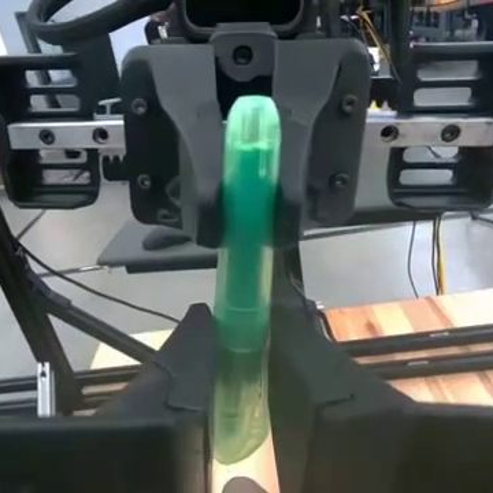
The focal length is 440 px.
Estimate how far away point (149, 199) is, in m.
0.155
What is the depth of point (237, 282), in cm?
8.7
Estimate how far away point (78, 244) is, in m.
3.542
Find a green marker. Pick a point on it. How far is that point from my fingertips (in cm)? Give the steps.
Where the fingertips would meet: at (232, 325), depth: about 10.9 cm
Green marker: at (241, 419), depth: about 9.4 cm
Ahead = object depth - fingertip depth = 9.4 - 10.9 = -1.5 cm
Right of the fingertips: about 0.1 cm
Down from the fingertips: about 1.8 cm
Distance = sqrt(ahead^2 + right^2 + down^2) = sqrt((-1.5)^2 + 0.1^2 + 1.8^2) = 2.3 cm
